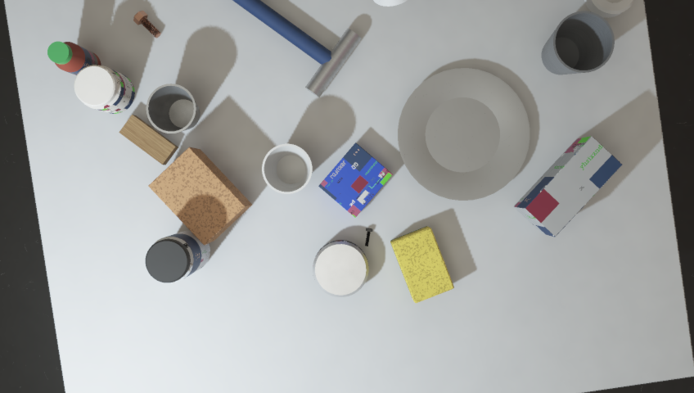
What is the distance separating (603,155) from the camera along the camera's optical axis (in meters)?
1.090

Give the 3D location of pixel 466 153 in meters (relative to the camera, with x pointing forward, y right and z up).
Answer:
(1.161, 0.185, 0.066)

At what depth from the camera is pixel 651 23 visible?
183.5 cm

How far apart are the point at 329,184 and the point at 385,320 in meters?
0.230

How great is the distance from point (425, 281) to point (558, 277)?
0.704 feet

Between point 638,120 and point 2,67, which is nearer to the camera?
point 638,120

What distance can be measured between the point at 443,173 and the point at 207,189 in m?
0.357

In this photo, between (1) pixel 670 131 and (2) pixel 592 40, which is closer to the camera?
(2) pixel 592 40

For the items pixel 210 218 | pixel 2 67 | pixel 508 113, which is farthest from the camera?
pixel 2 67

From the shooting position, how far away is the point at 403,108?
3.769 ft

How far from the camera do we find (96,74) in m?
1.065

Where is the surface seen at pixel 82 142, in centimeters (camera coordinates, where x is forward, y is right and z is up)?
(116.5, -41.0, 8.3)

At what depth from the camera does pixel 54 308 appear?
1.171m

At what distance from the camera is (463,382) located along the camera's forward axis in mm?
1173

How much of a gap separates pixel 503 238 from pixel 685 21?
1.011 meters

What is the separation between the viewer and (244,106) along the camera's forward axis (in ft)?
3.819

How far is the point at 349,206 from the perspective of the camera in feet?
3.738

